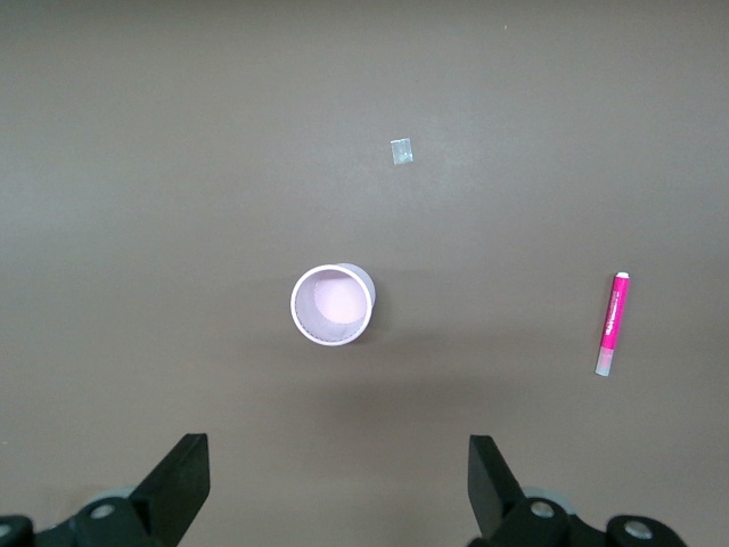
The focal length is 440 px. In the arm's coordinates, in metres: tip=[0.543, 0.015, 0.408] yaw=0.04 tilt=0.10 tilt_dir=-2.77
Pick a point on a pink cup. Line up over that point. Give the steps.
Pink cup: at (332, 305)
Spot straight below the gripper: (391, 287)
Gap right in the picture ≈ -0.077 m
Gap up in the picture ≈ -0.023 m
Picture right, in the arm's axes = (cos(yaw), sin(yaw)) = (cos(0.04), sin(0.04)) = (0.999, 0.040)
Picture up, in the arm's axes = (-sin(yaw), cos(yaw)) = (-0.040, 0.999)
Move = gap right · picture right + gap up · picture up = -0.077 · (0.999, 0.040) + (-0.023) · (-0.040, 0.999) = (-0.076, -0.026) m
New position = tip + move = (0.543, 0.015) + (-0.076, -0.026) = (0.467, -0.011) m
Distance to move = √((-0.076)² + (-0.026)²) = 0.080 m
Already lined up (within 0.02 m)? 0.080 ≥ 0.02, so no
